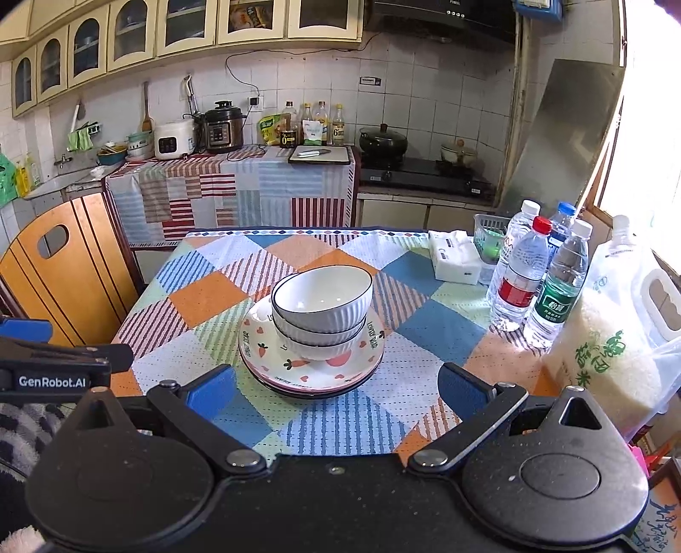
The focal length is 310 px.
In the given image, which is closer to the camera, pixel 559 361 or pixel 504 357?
pixel 559 361

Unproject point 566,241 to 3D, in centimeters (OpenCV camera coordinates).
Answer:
(35.4, -8.5, 39.2)

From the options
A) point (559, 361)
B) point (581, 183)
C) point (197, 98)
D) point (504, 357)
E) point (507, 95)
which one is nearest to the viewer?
point (559, 361)

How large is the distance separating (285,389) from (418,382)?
7.40 inches

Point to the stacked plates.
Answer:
(272,368)

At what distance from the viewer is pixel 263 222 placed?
149.9cm

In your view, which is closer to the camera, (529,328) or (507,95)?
(529,328)

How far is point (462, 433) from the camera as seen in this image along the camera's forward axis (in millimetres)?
65

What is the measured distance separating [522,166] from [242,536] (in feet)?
4.419

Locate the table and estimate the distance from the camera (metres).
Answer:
(221, 293), 0.573 metres

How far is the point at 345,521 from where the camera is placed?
43 millimetres

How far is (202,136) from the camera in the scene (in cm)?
152.0

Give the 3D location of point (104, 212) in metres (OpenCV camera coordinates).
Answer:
(-0.561, -0.204, 0.601)

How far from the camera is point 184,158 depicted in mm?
1431

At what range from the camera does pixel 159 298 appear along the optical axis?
0.552 m

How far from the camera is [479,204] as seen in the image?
1.452 m

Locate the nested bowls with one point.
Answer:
(321, 303)

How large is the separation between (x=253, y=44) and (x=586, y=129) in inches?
56.91

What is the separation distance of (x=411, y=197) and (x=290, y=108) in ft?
2.619

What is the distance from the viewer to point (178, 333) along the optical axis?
1.586 feet
